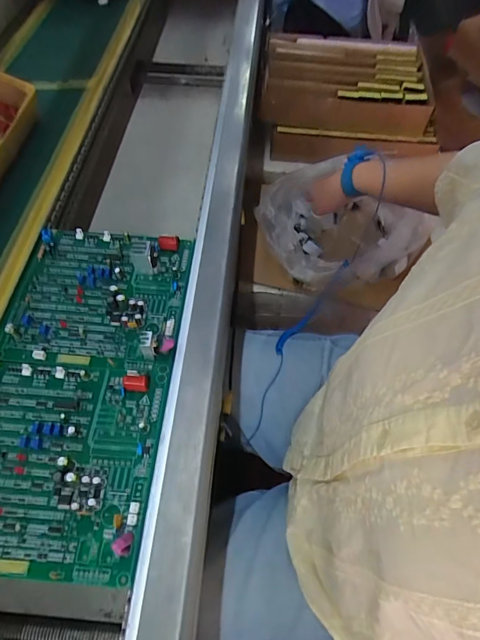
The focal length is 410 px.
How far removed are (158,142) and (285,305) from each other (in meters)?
0.387

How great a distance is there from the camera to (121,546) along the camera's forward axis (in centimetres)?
31.1

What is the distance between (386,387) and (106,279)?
323 mm

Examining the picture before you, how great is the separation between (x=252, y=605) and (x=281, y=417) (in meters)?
0.208

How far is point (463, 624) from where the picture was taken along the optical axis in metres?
0.209

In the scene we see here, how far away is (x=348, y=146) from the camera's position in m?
0.905

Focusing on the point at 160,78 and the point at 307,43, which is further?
the point at 307,43

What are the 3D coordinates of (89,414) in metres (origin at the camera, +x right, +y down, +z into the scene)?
(-0.142, 0.090, 0.384)

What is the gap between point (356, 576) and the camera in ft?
1.025

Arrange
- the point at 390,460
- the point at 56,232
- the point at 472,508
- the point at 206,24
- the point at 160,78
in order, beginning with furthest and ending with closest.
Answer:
the point at 206,24
the point at 160,78
the point at 56,232
the point at 390,460
the point at 472,508

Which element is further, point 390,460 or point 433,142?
point 433,142

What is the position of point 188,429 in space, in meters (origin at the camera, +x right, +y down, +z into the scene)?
(-0.046, 0.099, 0.368)

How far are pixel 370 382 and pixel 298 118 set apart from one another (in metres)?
0.741

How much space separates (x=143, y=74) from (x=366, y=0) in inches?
30.34

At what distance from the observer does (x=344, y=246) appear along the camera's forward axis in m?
0.827

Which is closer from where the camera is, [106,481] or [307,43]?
[106,481]

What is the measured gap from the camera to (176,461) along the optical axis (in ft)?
1.146

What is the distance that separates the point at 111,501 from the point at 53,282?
24.8 cm

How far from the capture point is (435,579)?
0.725 ft

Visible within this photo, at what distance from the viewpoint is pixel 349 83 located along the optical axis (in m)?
0.873

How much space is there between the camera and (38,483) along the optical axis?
13.83 inches

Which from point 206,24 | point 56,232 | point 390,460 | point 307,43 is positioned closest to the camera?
point 390,460

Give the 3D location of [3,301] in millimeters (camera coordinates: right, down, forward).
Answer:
(-264, -21, 453)
